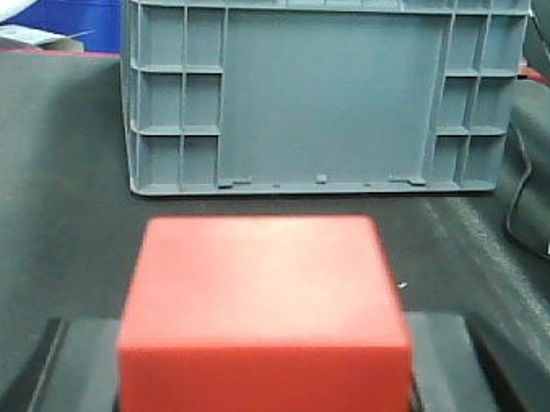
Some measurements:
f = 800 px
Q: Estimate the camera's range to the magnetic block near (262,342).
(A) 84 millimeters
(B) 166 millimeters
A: A
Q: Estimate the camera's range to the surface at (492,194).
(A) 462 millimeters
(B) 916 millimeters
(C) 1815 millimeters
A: B
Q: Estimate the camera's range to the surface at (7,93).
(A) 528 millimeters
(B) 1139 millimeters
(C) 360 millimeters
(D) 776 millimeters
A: B
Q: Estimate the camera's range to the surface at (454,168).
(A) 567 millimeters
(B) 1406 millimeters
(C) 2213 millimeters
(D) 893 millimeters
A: D
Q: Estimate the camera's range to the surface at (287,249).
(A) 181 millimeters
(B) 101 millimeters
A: B
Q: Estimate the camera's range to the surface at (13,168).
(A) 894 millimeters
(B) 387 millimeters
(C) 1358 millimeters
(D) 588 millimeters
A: A
